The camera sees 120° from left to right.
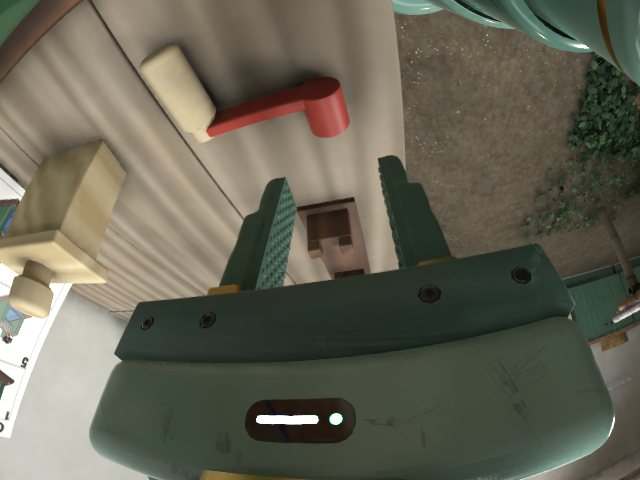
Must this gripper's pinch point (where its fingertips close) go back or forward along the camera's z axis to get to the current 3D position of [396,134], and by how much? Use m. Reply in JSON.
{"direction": "forward", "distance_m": 0.045}

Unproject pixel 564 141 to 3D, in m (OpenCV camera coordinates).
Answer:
(1.182, -0.476, 1.097)

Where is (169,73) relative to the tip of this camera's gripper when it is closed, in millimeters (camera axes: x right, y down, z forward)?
(-82, -55, -26)

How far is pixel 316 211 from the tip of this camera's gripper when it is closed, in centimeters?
10.9

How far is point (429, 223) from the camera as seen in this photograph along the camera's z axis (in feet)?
0.307

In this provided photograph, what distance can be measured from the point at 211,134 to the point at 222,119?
1.1cm

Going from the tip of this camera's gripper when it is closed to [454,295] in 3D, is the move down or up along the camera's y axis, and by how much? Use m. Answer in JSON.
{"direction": "down", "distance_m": 0.039}

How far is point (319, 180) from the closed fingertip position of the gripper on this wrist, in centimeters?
8.6

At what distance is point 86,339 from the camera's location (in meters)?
0.460

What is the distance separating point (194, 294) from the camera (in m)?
0.434

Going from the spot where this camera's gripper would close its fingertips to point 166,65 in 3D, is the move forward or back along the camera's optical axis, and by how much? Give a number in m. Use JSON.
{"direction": "back", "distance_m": 0.030}

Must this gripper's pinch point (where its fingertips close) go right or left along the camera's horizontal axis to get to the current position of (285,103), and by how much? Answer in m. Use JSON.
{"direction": "left", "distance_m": 0.026}

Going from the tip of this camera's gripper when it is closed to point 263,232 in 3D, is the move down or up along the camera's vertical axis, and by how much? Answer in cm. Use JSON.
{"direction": "down", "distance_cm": 2.5}

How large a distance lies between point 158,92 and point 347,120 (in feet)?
0.346

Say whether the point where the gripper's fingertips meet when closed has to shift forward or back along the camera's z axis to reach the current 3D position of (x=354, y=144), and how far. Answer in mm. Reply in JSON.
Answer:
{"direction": "forward", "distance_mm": 53}

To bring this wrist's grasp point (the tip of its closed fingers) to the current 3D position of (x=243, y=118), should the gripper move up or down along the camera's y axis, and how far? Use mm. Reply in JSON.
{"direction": "up", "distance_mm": 39}

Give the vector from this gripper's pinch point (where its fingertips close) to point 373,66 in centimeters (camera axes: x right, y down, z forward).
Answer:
(2.2, -6.9, 0.1)

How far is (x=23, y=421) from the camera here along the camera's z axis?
0.263 metres

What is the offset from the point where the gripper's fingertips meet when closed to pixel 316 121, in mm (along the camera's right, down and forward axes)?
(-9, -37, 8)
